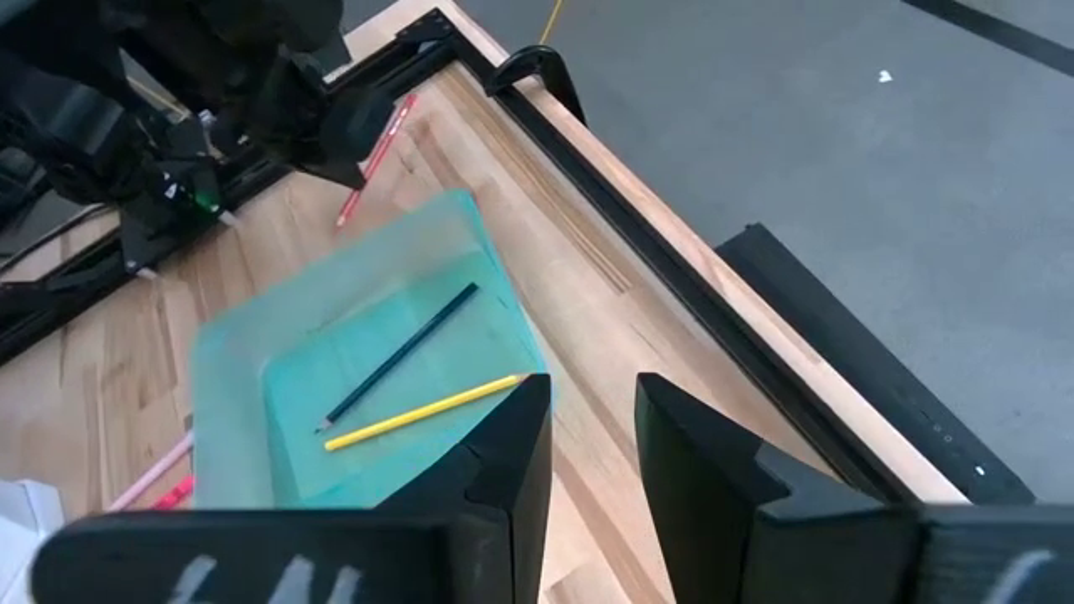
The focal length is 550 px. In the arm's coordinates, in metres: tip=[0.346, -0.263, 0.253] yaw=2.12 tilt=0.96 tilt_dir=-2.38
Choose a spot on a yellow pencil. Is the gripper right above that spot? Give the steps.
Yellow pencil: at (411, 413)
Spot straight below the gripper: (695, 561)
Error right in the picture ≈ -0.198 m
Error up in the picture ≈ 0.112 m
Picture right, in the arm's axes = (cos(yaw), sin(yaw)) = (cos(2.12), sin(2.12)) = (-0.522, 0.853)
Picture up, in the arm's axes = (-sin(yaw), cos(yaw)) = (-0.853, -0.522)
Move = error right × picture right + error up × picture up = -0.198 × (-0.522, 0.853) + 0.112 × (-0.853, -0.522) = (0.008, -0.227) m
Goal = tip + move = (0.346, -0.263) + (0.008, -0.227) = (0.354, -0.490) m
Distance to move = √(0.008² + (-0.227)²) = 0.227 m
Lined up (within 0.02 m)? 0.227 ≥ 0.02, so no
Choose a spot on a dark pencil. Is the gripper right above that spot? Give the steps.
Dark pencil: at (464, 294)
Spot straight below the gripper: (695, 561)
Error right in the picture ≈ -0.160 m
Error up in the picture ≈ 0.212 m
Picture right, in the arm's axes = (cos(yaw), sin(yaw)) = (cos(2.12), sin(2.12)) = (-0.522, 0.853)
Picture up, in the arm's axes = (-sin(yaw), cos(yaw)) = (-0.853, -0.522)
Move = error right × picture right + error up × picture up = -0.160 × (-0.522, 0.853) + 0.212 × (-0.853, -0.522) = (-0.097, -0.247) m
Goal = tip + move = (0.346, -0.263) + (-0.097, -0.247) = (0.249, -0.510) m
Distance to move = √((-0.097)² + (-0.247)²) = 0.265 m
Lined up (within 0.02 m)? 0.265 ≥ 0.02, so no
